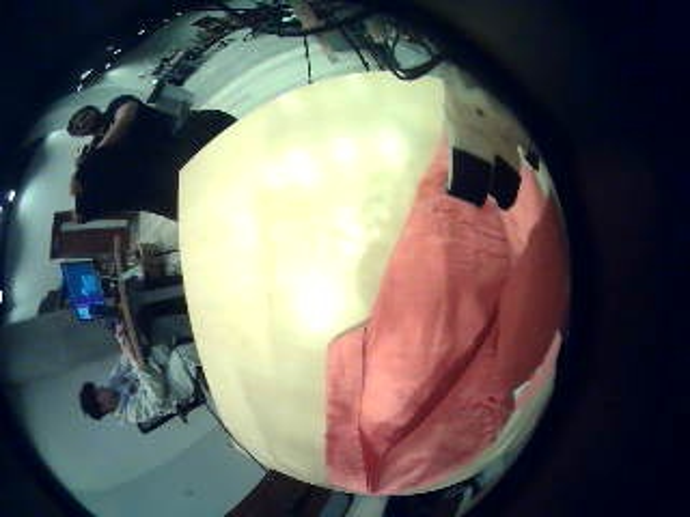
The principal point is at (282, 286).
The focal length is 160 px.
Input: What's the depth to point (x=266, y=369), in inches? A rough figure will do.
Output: Roughly 8in from the viewpoint.
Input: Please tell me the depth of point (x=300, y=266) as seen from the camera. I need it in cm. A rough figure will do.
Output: 16cm or so.
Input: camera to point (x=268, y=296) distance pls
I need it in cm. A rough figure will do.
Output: That's 19cm.
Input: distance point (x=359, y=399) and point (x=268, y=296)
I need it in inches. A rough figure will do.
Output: About 6in, straight-line.
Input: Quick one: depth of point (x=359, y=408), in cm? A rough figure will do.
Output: Depth: 12cm.
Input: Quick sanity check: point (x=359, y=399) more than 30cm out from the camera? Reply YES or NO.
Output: NO
